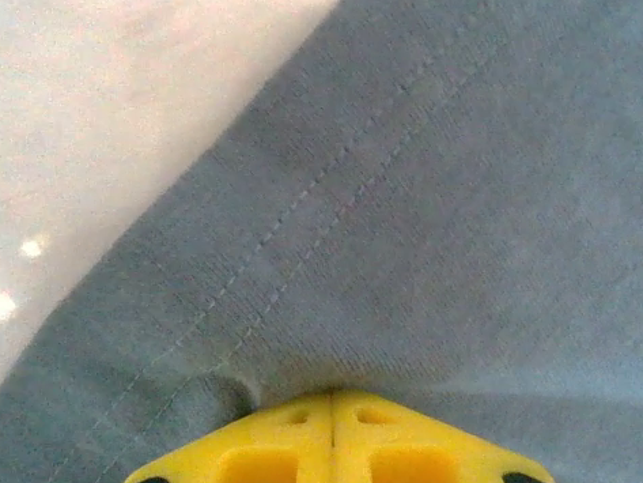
In three-dimensional space, how far apart are point (273, 138) and point (494, 297)? Round it.
0.05 meters
In three-dimensional space, how far apart are point (41, 46) and point (341, 459)? Round it.
0.07 meters
In three-dimensional space, how far apart are point (354, 310) and point (59, 197)? Round it.
0.05 meters
Distance of point (41, 46) from the lens? Round it.
0.07 meters
I want to know how far point (485, 82) is from the camera. Round it.
0.09 meters
Please tell me the depth of point (273, 138) as seen from the camera. Round it.
0.08 meters
Given 0.13 meters, is point (341, 459) nearer the camera than that?
yes
